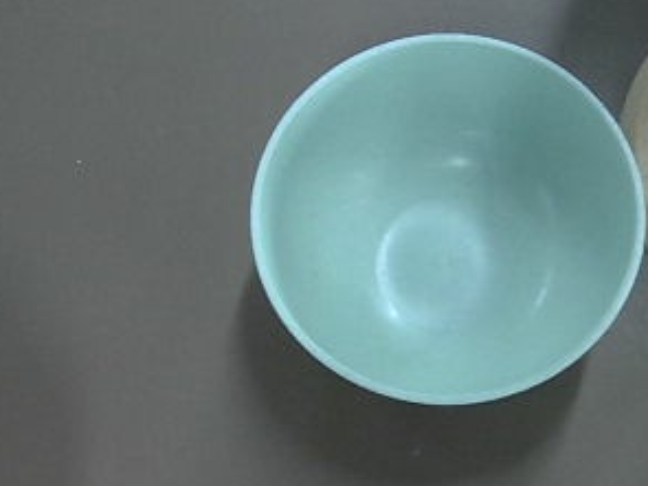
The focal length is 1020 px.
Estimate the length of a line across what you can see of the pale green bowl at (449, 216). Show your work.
Real size ≈ 13.4 cm
Edge pixels: (251, 219), (644, 219)
Size in pixels = 644 − 251 = 393 px
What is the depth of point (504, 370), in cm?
35.7
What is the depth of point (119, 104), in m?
0.419
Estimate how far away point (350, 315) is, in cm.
37.4
